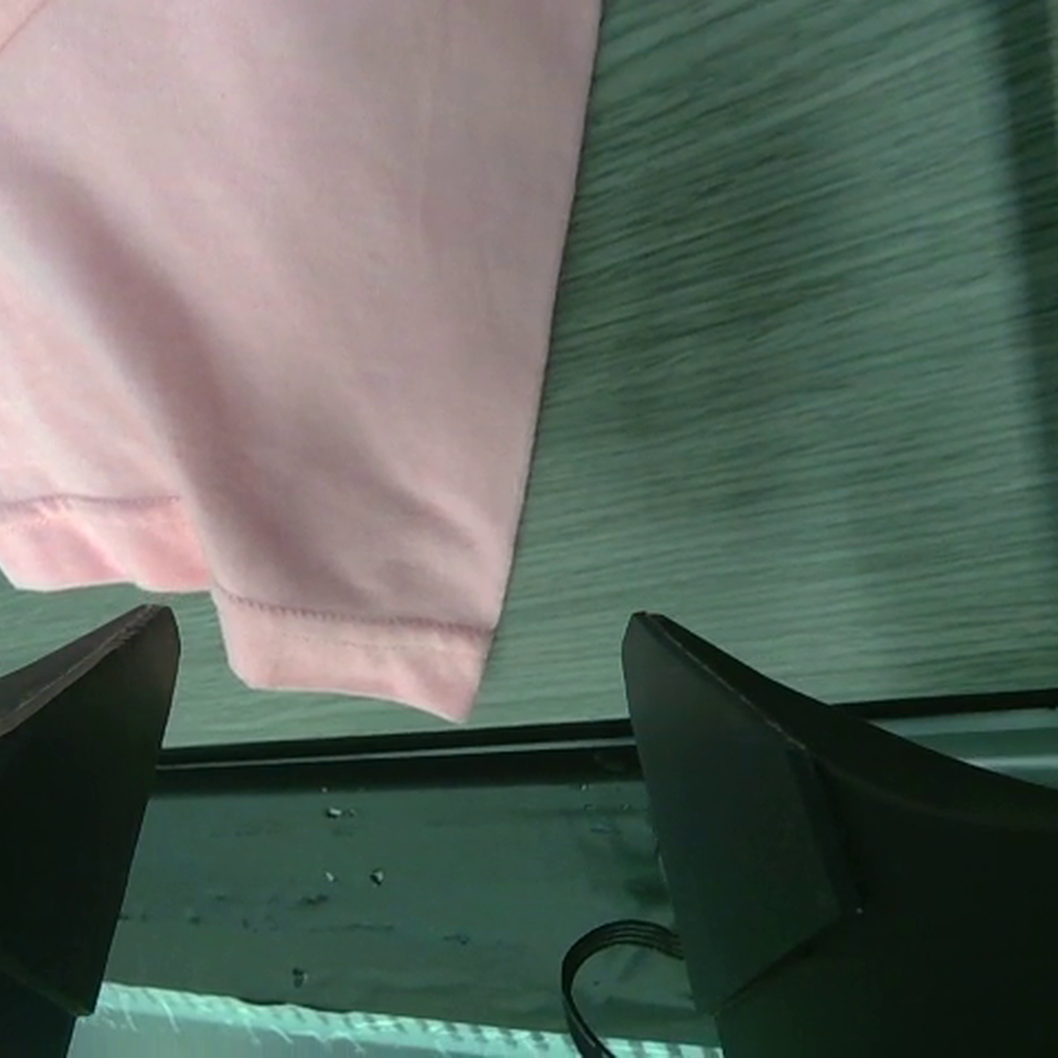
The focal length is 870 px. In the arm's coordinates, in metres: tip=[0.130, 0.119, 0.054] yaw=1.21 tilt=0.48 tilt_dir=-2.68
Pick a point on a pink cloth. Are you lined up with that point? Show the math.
Pink cloth: at (190, 274)
Going straight down, the gripper lands at: (470, 512)
Gap right in the image ≈ -0.062 m
Gap up in the image ≈ 0.045 m
Image right, in the arm's axes = (cos(yaw), sin(yaw)) = (cos(1.21), sin(1.21)) = (0.353, 0.936)
Image up, in the arm's axes = (-sin(yaw), cos(yaw)) = (-0.936, 0.353)
Move = gap right × image right + gap up × image up = -0.062 × (0.353, 0.936) + 0.045 × (-0.936, 0.353) = (-0.064, -0.042) m
Target = tip + move = (0.130, 0.119) + (-0.064, -0.042) = (0.066, 0.077) m
Distance to move = √((-0.064)² + (-0.042)²) = 0.077 m
Lined up (within 0.02 m)? 0.077 ≥ 0.02, so no
